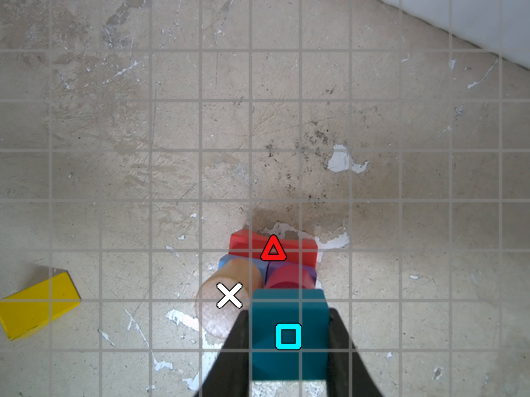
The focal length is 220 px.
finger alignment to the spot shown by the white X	2.5 cm to the left, 0.0 cm up.
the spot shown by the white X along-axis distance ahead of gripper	1.4 cm.
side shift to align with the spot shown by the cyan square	0.3 cm to the right.
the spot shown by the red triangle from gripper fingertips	5.9 cm.
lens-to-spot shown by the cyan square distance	8.5 cm.
